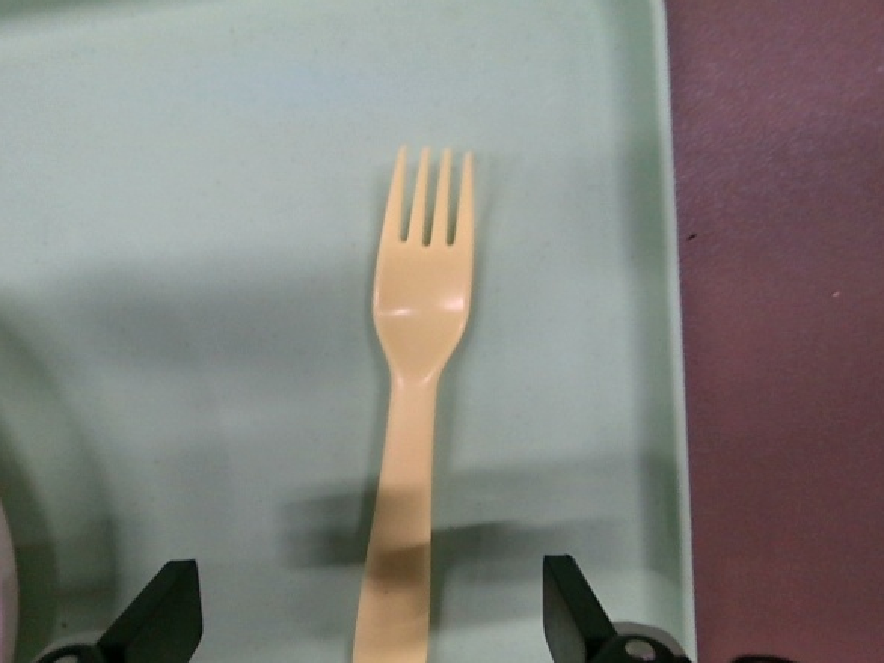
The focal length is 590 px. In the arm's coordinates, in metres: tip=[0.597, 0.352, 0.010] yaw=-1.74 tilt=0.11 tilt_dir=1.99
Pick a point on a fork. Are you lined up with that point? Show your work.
Fork: pixel (414, 428)
Going straight down, the gripper lands at: (372, 567)
Error right in the picture: about 0.011 m
Error up in the picture: about 0.041 m
Picture right, in the arm's axes = (cos(yaw), sin(yaw)) = (cos(-1.74), sin(-1.74)) = (-0.168, -0.986)
Picture up, in the arm's axes = (-sin(yaw), cos(yaw)) = (0.986, -0.168)
Move = error right * picture right + error up * picture up = 0.011 * (-0.168, -0.986) + 0.041 * (0.986, -0.168) = (0.039, -0.018) m
Goal = tip + move = (0.597, 0.352) + (0.039, -0.018) = (0.636, 0.334) m
Distance to move = sqrt(0.039^2 + (-0.018)^2) = 0.043 m
Lined up (within 0.02 m)? 0.043 >= 0.02, so no
